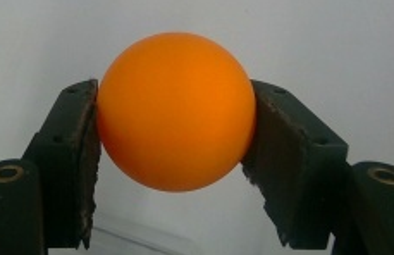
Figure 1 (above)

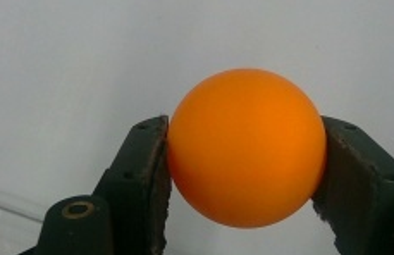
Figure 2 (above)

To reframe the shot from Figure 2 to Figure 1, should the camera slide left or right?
Right

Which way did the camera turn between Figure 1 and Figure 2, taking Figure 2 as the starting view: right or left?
Right

